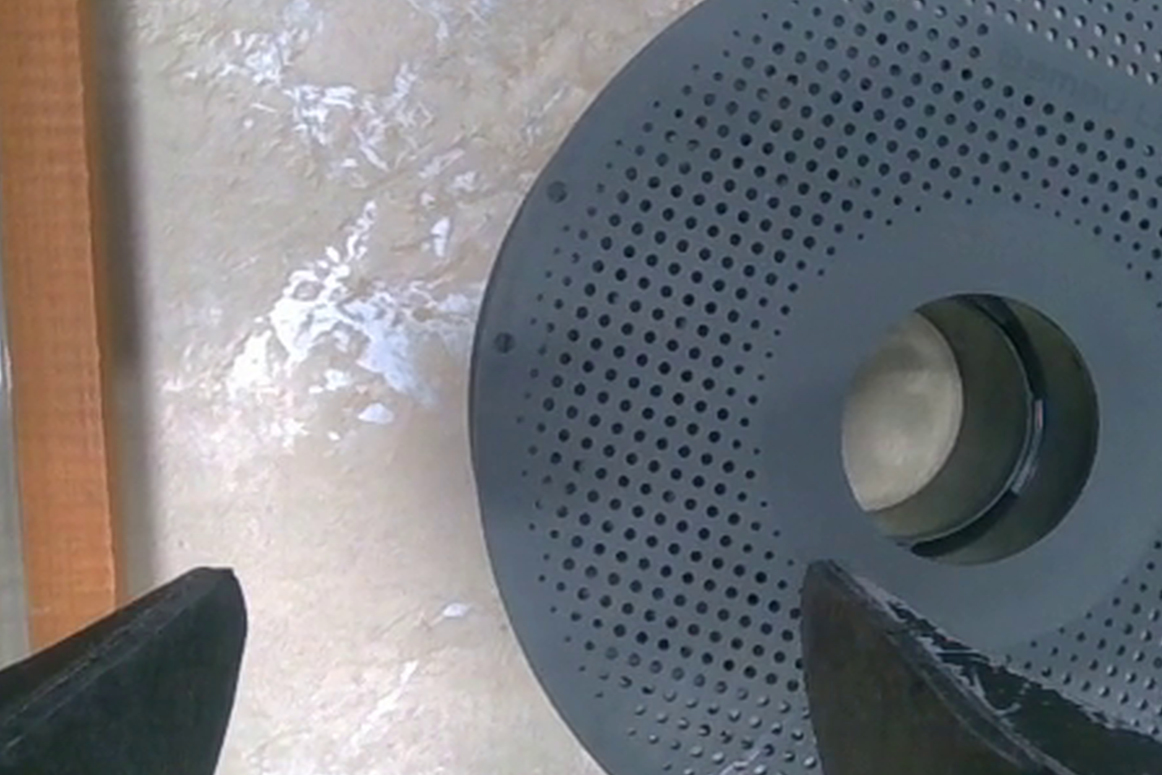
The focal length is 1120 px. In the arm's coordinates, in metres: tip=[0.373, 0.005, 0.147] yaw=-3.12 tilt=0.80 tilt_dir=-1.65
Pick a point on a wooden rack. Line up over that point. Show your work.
Wooden rack: at (42, 154)
Spot straight below the gripper: (504, 518)
Error right in the picture ≈ -0.097 m
Error up in the picture ≈ 0.074 m
Picture right, in the arm's axes = (cos(yaw), sin(yaw)) = (cos(-3.12), sin(-3.12)) = (-1.000, -0.022)
Picture up, in the arm's axes = (-sin(yaw), cos(yaw)) = (0.022, -1.000)
Move = error right * picture right + error up * picture up = -0.097 * (-1.000, -0.022) + 0.074 * (0.022, -1.000) = (0.099, -0.072) m
Target = tip + move = (0.373, 0.005) + (0.099, -0.072) = (0.472, -0.067) m
Distance to move = sqrt(0.099^2 + (-0.072)^2) = 0.122 m
Lined up to begin with (within 0.02 m)? 0.122 >= 0.02, so no
